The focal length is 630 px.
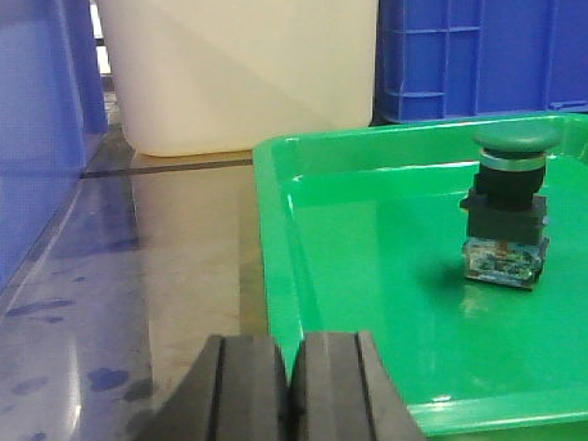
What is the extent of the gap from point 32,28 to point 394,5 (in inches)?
11.62

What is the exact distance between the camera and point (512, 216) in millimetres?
288

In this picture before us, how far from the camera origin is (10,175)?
355 millimetres

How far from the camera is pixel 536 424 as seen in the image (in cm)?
18.3

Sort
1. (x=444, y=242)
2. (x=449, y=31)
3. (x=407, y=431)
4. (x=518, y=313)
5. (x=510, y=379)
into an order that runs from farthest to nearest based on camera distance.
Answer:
(x=449, y=31), (x=444, y=242), (x=518, y=313), (x=510, y=379), (x=407, y=431)

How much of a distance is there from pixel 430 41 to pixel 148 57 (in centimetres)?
23.8

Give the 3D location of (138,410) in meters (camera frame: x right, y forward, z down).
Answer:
(-0.059, 0.241, 0.072)

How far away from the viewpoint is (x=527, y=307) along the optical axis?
287 millimetres

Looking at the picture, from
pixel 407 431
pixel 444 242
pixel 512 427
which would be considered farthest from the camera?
pixel 444 242

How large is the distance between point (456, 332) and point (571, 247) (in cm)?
10.8

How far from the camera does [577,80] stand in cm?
57.1

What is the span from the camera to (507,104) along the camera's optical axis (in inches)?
22.56

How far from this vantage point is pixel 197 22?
19.15 inches

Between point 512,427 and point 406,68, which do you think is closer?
point 512,427

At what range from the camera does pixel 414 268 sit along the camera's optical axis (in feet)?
1.075

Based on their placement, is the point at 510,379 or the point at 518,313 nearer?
the point at 510,379

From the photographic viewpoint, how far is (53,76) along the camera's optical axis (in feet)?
1.452

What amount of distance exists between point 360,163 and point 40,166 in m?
0.221

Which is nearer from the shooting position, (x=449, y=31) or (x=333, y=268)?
(x=333, y=268)

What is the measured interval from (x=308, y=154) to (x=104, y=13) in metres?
0.196

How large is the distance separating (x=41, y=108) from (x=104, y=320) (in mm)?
181

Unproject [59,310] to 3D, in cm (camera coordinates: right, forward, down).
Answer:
(-11.6, 31.3, 4.4)

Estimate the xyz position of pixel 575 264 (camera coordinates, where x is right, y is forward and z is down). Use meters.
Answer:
(0.141, 0.321, 0.022)
